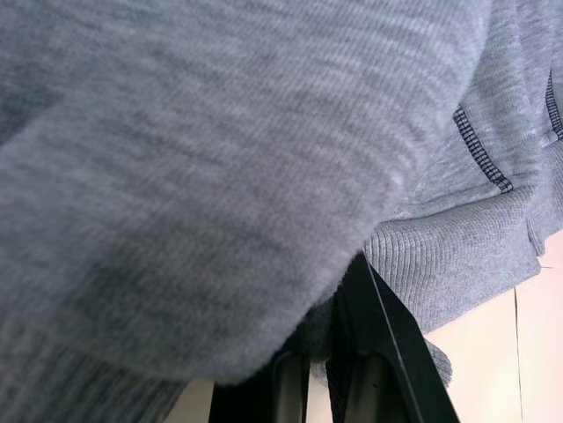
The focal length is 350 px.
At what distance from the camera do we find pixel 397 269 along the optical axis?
9.7cm

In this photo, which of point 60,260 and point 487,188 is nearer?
point 60,260

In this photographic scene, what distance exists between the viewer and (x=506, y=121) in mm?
112

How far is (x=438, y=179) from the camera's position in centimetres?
11.2

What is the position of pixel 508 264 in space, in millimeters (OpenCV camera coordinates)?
(80, 19, 120)

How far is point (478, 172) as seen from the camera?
116mm

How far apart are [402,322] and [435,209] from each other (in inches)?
2.30

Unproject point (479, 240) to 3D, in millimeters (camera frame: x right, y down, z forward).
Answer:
(62, 9, 106)

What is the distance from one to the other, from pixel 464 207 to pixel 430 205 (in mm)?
12

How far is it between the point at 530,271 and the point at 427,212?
0.064 meters

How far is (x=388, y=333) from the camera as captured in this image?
2.38 inches

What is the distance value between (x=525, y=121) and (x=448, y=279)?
0.058 m

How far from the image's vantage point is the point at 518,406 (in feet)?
0.540

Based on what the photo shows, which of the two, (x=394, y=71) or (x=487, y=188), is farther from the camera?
(x=487, y=188)

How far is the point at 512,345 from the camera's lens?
0.169 meters

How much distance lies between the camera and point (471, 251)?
105 mm

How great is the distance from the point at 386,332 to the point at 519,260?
9.5 cm

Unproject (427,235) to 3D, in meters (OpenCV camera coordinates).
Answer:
(0.043, 0.007, 0.099)

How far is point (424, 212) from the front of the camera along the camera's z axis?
109 mm

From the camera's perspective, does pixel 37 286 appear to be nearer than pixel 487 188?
Yes
